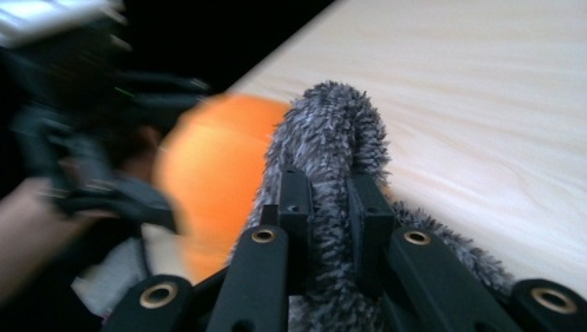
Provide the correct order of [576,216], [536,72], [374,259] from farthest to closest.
[536,72]
[576,216]
[374,259]

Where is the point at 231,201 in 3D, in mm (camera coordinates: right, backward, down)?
(-28, -136, 16)

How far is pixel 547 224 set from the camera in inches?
6.52

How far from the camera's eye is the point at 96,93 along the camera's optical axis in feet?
0.632

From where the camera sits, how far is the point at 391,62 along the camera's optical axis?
1.165 feet

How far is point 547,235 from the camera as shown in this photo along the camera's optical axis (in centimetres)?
16.2

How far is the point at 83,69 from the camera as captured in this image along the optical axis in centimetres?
18.2

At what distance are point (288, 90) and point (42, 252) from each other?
33.0cm

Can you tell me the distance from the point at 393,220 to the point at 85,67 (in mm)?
201

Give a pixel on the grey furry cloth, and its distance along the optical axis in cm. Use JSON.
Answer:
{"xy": [332, 139], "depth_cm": 9.5}

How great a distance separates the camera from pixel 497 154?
209 millimetres

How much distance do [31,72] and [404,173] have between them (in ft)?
0.810

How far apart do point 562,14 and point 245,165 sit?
1.077 ft

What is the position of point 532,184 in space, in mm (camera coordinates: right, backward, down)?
(147, -184, 12)

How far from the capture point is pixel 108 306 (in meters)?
1.343

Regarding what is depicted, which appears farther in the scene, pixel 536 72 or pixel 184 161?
pixel 536 72

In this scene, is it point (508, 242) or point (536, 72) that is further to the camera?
point (536, 72)

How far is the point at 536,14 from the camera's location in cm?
29.0
